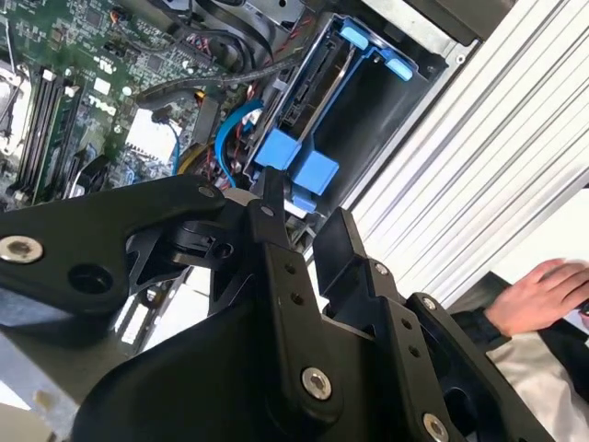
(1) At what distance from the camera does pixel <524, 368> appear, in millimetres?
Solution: That's 787 millimetres.
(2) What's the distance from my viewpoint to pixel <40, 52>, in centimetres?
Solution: I'd say 33.3 centimetres.
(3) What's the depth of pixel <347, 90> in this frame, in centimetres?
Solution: About 35.9 centimetres.
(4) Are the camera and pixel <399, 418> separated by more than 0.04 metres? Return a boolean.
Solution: true
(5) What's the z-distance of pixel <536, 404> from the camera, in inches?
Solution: Maybe 29.5 inches.
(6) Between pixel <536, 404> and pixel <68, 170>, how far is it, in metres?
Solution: Straight line: 0.936 metres.
